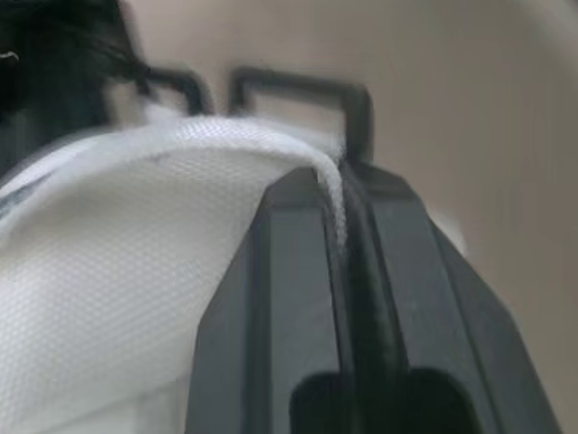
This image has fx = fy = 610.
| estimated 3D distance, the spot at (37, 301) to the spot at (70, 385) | 1.4 cm |
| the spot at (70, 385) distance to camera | 9.9 cm |
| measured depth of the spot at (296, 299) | 6.4 cm |
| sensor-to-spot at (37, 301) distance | 9.9 cm |
